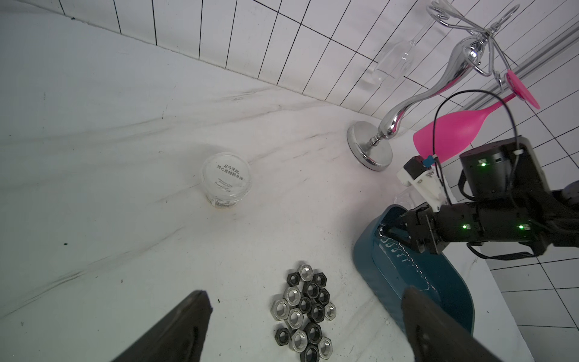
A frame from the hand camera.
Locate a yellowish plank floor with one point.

I can't find the yellowish plank floor in this picture.

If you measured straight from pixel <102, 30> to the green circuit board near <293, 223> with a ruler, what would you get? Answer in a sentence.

I don't see any green circuit board in this image.

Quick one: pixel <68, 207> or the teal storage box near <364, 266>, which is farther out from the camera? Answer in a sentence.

Given the teal storage box near <364, 266> and pixel <68, 207>, the farther one from the lens is the teal storage box near <364, 266>.

